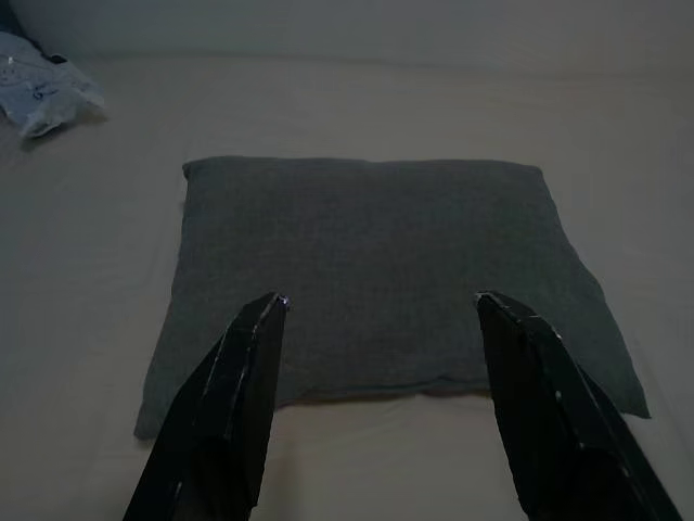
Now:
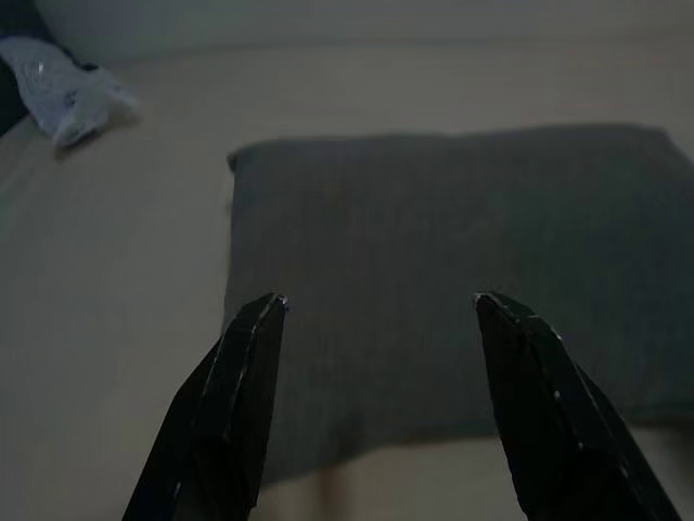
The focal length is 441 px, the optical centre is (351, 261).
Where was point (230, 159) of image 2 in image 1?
[185, 168]
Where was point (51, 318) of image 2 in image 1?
[20, 297]
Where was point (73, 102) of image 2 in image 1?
[41, 96]
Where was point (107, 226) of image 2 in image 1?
[73, 217]
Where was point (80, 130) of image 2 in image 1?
[49, 124]
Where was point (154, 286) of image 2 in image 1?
[114, 273]
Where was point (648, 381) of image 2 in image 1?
hidden
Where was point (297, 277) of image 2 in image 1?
[233, 272]
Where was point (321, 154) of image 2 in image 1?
[262, 173]
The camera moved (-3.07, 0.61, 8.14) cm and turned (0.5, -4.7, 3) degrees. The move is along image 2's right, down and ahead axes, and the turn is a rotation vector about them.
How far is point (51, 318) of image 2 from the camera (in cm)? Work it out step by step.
In image 1: (20, 297)
Lens distortion: small
Without the rotation = (20, 297) rotated by (-0.5, 4.7, -3) degrees = (75, 314)
Disparity in x = 75 - 51 = 24 px
Pixels from centre = 75 - 351 = -276 px
Depth = (focal length * move right - pixels from centre * move ahead) / disparity = (441 * (-3.07) - (-276) * 8.14) / 24 = (-1353.87 - (-2246.64)) / 24 = 892.77 / 24 = 37.2 cm
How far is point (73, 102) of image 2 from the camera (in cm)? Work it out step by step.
In image 1: (41, 96)
Lens distortion: small
Without the rotation = (41, 96) rotated by (-0.5, 4.7, -3) degrees = (86, 123)
Disparity in y = 123 - 102 = 21 px
Pixels from centre = 123 - 261 = -138 px
Depth = (focal length * move down - pixels from centre * move ahead) / disparity = (441 * 0.61 - (-138) * 8.14) / 21 = (269.01 - (-1123.32)) / 21 = 1392.33 / 21 = 66.3 cm
